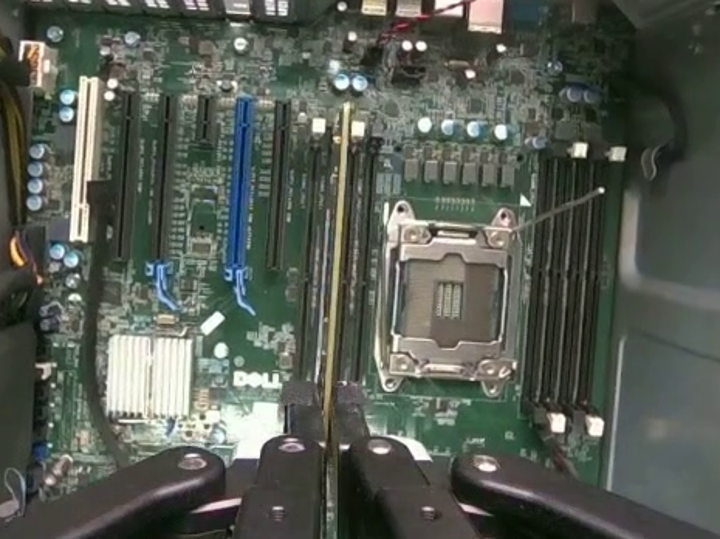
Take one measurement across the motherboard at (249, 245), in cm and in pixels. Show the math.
True size ≈ 30.7 cm
Edges: (49, 249), (615, 239)
Size in the image = √((615 - 49)² + (249 - 239)²) = 566 px
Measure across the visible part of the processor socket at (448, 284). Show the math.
True size ≈ 8.4 cm
Edges: (443, 378), (452, 224)
Size in the image = √((452 - 443)² + (378 - 224)²) = 154 px
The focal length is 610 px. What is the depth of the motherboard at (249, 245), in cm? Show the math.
Depth = focal length · true size / size in the image = 610 · 30.7 / 566 = 33.1 cm
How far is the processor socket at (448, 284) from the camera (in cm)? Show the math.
Depth = focal length · true size / size in the image = 610 · 8.4 / 154 = 33.3 cm
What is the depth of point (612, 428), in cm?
32.8
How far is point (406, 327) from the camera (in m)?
0.330
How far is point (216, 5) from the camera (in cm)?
30.8
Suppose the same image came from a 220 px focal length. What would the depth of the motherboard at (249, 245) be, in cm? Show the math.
Depth = focal length · true size / size in the image = 220 · 30.7 / 566 = 11.9 cm
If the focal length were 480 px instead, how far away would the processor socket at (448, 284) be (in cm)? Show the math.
Depth = focal length · true size / size in the image = 480 · 8.4 / 154 = 26.2 cm
